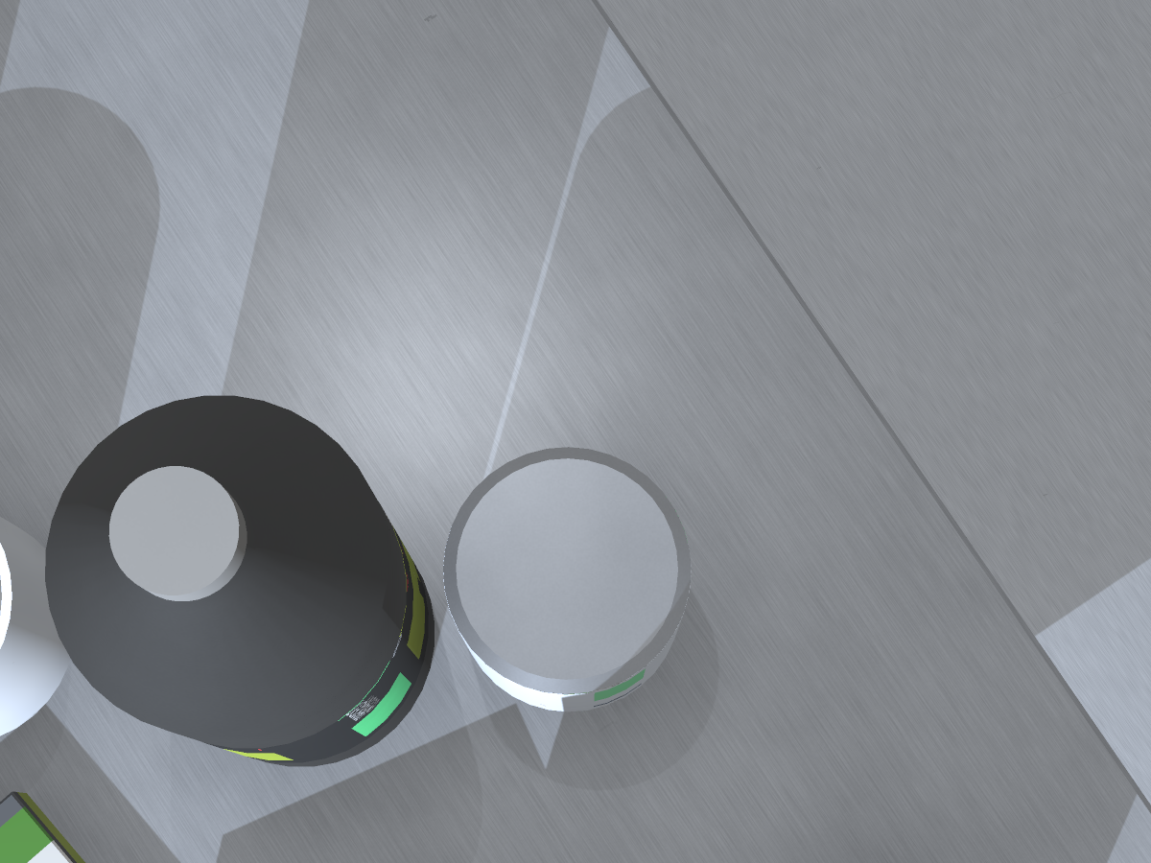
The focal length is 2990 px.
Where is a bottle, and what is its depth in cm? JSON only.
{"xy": [239, 584], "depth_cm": 71.2}
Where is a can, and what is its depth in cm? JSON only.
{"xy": [567, 577], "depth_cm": 88.8}
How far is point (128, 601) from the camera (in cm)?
72.1
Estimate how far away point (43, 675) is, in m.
0.963
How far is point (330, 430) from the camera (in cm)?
100.6
